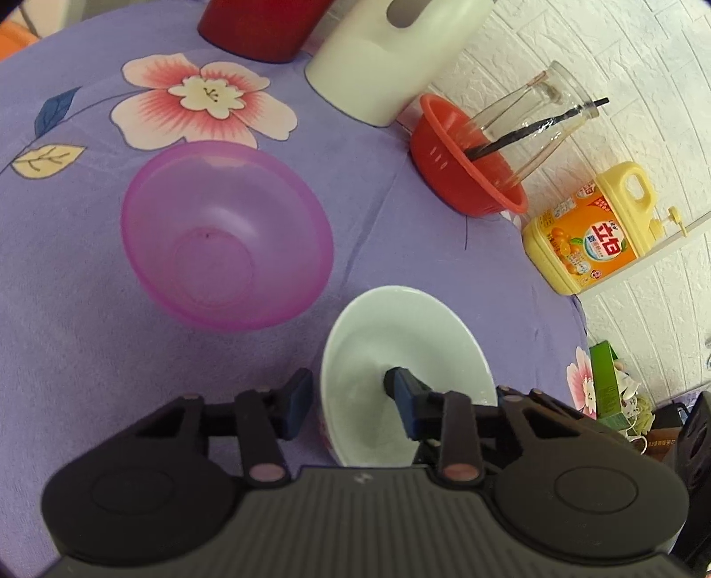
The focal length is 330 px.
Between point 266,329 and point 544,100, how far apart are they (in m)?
0.34

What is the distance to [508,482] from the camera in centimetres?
5.3

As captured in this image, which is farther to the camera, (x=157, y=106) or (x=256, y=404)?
(x=157, y=106)

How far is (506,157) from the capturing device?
33.9 cm

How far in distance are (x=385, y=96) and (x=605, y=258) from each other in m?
0.39

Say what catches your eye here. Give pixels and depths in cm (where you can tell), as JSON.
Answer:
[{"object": "purple flowered tablecloth", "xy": [67, 347]}, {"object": "pink bowl", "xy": [227, 240], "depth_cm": 17.5}]

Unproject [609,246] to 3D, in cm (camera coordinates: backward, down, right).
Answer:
(-39.4, -7.4, 36.3)

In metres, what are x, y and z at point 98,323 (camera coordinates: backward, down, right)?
(-0.114, 0.013, -0.122)

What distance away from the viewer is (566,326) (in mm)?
458

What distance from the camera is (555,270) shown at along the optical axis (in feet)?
1.49

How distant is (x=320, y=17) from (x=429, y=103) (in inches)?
6.56

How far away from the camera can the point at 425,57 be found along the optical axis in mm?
266

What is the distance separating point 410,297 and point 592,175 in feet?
1.58

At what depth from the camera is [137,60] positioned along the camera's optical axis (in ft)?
0.58

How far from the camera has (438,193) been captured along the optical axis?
35.2 centimetres

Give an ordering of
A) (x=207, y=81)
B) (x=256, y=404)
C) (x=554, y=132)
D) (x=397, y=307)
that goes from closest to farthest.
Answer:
1. (x=256, y=404)
2. (x=397, y=307)
3. (x=207, y=81)
4. (x=554, y=132)

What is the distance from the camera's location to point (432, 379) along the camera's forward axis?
0.18 metres

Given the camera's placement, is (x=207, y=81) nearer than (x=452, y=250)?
Yes
